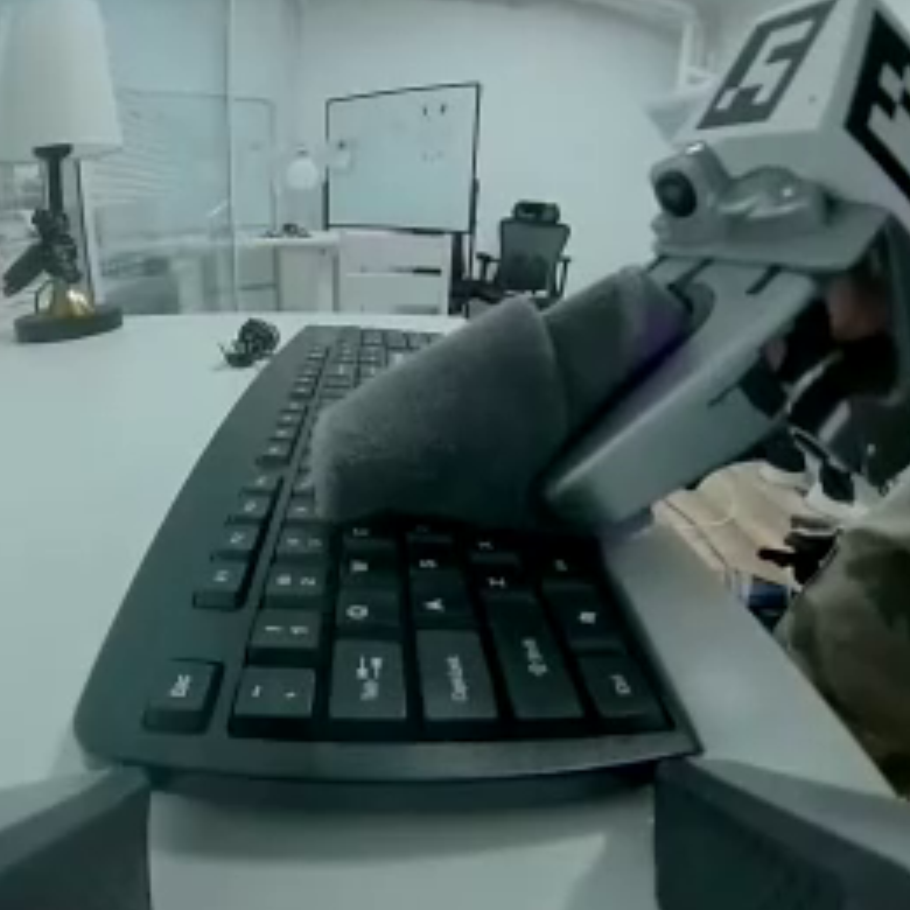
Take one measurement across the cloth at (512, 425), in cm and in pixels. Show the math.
Real size ≈ 5.1 cm
Opposite edges: (458, 331), (545, 482)
Size in the image = sqrt((545 - 458)^2 + (482 - 331)^2) = 174 px
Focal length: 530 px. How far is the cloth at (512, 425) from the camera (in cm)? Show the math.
Depth = focal length * real size / size in the image = 530 * 5.1 / 174 = 15.5 cm
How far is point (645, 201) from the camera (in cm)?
341.9
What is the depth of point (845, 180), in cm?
10.4
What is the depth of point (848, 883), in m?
0.039
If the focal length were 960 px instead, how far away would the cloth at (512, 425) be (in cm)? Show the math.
Depth = focal length * real size / size in the image = 960 * 5.1 / 174 = 28.1 cm
